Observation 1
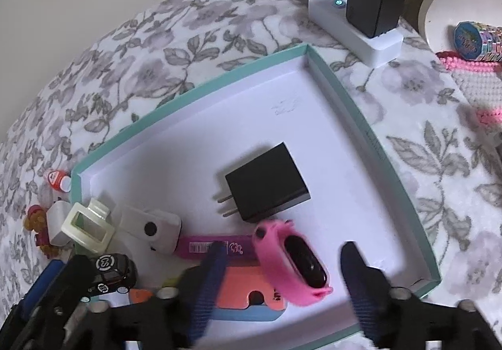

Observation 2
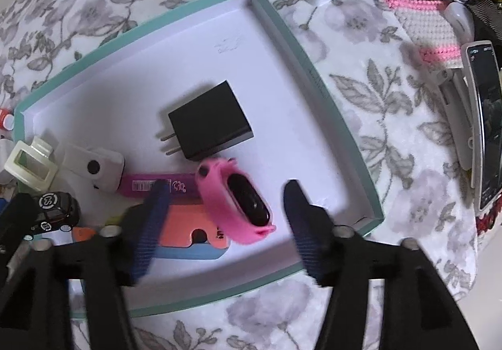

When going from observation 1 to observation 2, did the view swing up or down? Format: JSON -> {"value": "down"}
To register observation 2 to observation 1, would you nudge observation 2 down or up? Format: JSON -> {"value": "down"}
